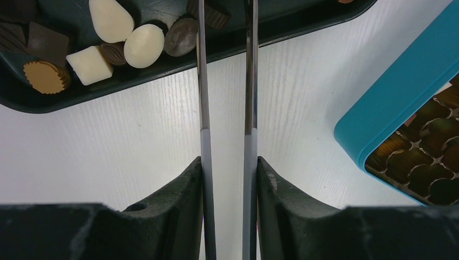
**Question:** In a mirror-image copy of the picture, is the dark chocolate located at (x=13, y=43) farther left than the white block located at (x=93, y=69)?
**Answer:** no

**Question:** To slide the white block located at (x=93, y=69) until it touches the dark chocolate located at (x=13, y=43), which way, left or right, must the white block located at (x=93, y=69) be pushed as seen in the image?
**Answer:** left

